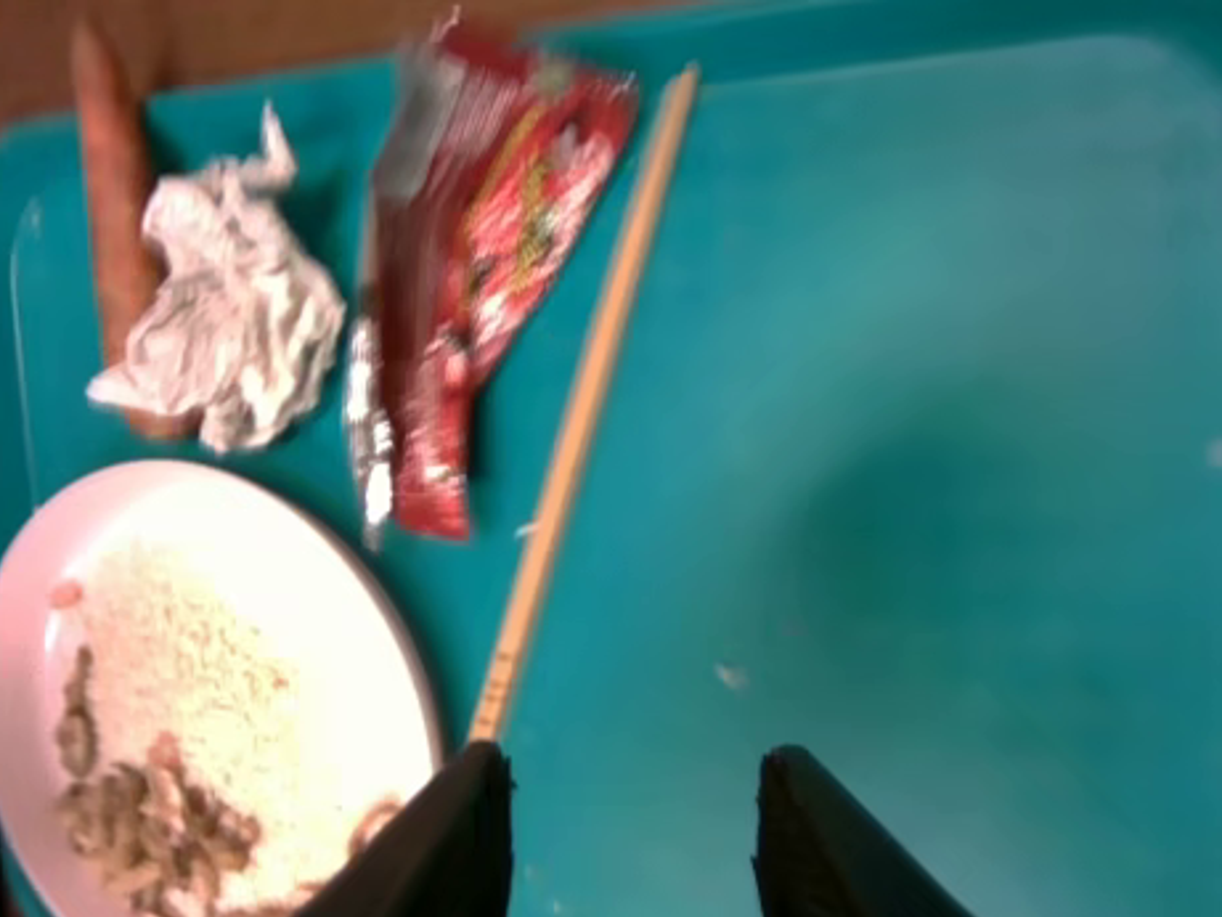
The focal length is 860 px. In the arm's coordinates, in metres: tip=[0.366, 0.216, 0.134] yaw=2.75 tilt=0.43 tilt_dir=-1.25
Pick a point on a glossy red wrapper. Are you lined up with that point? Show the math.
Glossy red wrapper: pixel (512, 128)
Spot straight below the gripper: (786, 548)
Gap right in the picture: about -0.065 m
Gap up in the picture: about 0.106 m
Picture right, in the arm's axes = (cos(yaw), sin(yaw)) = (cos(2.75), sin(2.75)) = (-0.924, 0.382)
Picture up, in the arm's axes = (-sin(yaw), cos(yaw)) = (-0.382, -0.924)
Move = gap right * picture right + gap up * picture up = -0.065 * (-0.924, 0.382) + 0.106 * (-0.382, -0.924) = (0.020, -0.123) m
New position = tip + move = (0.366, 0.216) + (0.020, -0.123) = (0.386, 0.093) m
Length of the move = sqrt(0.020^2 + (-0.123)^2) = 0.125 m
Lined up (within 0.02 m)? 0.125 >= 0.02, so no
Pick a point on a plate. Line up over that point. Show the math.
Plate: pixel (165, 504)
Spot straight below the gripper: (786, 548)
Gap right in the picture: about -0.199 m
Gap up in the picture: about 0.003 m
Picture right, in the arm's axes = (cos(yaw), sin(yaw)) = (cos(2.75), sin(2.75)) = (-0.924, 0.382)
Picture up, in the arm's axes = (-sin(yaw), cos(yaw)) = (-0.382, -0.924)
Move = gap right * picture right + gap up * picture up = -0.199 * (-0.924, 0.382) + 0.003 * (-0.382, -0.924) = (0.183, -0.079) m
New position = tip + move = (0.366, 0.216) + (0.183, -0.079) = (0.549, 0.137) m
Length of the move = sqrt(0.183^2 + (-0.079)^2) = 0.199 m
Lined up already (within 0.02 m)? 0.199 >= 0.02, so no
